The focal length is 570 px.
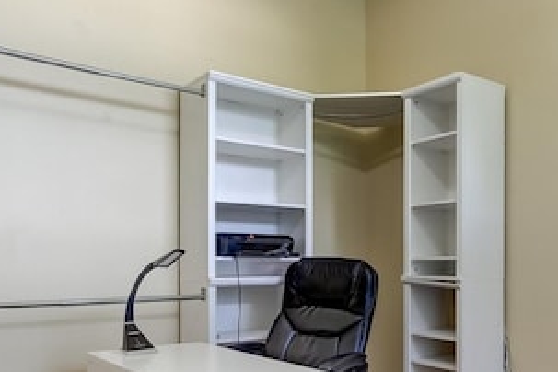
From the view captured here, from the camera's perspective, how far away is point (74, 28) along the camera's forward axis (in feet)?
10.1

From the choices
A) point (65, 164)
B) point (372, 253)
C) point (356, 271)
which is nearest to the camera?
point (356, 271)

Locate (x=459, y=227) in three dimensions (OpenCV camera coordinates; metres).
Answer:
(0.91, 0.21, 2.73)

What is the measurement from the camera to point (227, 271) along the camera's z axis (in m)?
3.27

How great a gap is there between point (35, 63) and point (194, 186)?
3.01ft

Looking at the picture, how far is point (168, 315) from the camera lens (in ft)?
10.4

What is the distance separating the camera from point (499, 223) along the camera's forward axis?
2897 millimetres

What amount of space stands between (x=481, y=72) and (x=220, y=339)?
2104 millimetres

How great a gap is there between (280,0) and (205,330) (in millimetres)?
2141

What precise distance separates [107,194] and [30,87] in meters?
0.60

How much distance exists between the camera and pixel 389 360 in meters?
3.68

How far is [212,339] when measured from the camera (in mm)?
2873

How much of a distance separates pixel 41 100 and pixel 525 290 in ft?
8.48

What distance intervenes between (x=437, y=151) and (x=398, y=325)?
3.94ft

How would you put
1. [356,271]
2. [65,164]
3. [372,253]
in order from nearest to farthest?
[356,271], [65,164], [372,253]

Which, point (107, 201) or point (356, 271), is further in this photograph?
point (107, 201)

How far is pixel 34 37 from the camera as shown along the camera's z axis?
2978 mm

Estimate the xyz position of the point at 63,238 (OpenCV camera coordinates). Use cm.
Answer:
(-102, 27, 292)

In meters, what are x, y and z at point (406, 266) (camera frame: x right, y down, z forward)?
(0.71, 0.45, 3.07)

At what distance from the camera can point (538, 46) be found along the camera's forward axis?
286cm

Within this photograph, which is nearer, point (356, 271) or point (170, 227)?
point (356, 271)

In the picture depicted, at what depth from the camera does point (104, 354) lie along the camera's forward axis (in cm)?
231
